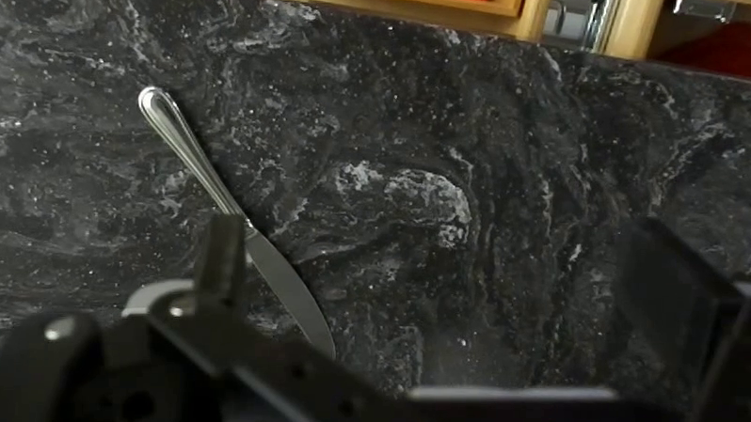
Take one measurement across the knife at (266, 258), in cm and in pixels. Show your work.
True size ~ 22.5 cm
Opposite edges: (144, 88), (334, 354)
Apparent size = sqrt((334 - 144)**2 + (354 - 88)**2) = 327 px
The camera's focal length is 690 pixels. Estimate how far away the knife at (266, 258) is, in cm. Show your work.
Depth = focal length * true size / apparent size = 690 * 22.5 / 327 = 47.5 cm
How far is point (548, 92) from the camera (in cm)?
42.7
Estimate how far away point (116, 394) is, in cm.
11.1
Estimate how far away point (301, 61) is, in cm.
42.3
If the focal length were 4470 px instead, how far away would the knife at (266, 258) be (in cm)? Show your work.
Depth = focal length * true size / apparent size = 4470 * 22.5 / 327 = 307.6 cm
